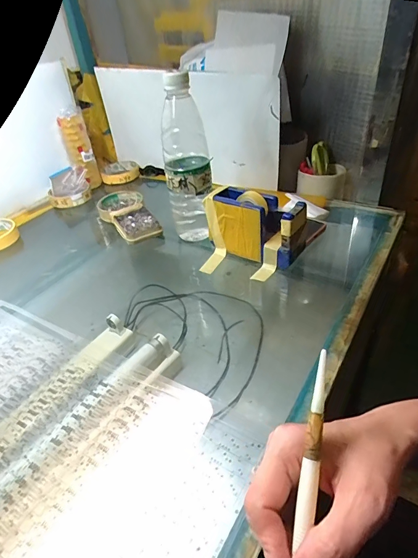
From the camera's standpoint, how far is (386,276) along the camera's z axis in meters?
0.549

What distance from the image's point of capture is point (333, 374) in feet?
1.140

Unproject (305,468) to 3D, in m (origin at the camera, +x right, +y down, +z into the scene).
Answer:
(0.054, 0.106, 0.202)

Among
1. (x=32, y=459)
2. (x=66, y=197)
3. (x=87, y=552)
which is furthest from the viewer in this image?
(x=66, y=197)

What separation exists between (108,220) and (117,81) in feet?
1.079

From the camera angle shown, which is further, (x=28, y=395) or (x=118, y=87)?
(x=118, y=87)

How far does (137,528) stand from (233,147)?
59.7cm

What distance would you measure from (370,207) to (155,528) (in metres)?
0.544

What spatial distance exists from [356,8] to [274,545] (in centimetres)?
67.2

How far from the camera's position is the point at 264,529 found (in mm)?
196

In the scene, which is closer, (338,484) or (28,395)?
(338,484)

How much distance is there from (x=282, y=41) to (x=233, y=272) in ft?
1.397

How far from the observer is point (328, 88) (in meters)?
0.673

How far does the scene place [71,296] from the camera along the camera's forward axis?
75.1cm

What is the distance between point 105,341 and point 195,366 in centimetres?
15.5

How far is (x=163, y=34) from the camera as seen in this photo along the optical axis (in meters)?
0.815

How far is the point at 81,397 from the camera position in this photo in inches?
13.84

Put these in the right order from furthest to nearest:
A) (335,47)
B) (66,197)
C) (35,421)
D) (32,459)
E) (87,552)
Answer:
(66,197)
(335,47)
(35,421)
(32,459)
(87,552)

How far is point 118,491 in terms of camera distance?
27.7cm

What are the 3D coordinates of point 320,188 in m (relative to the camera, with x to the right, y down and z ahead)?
(0.199, -0.162, 0.647)

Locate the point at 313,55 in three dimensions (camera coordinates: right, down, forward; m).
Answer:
(0.193, -0.412, 0.669)

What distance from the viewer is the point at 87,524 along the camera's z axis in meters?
0.262

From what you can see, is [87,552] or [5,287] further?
[5,287]
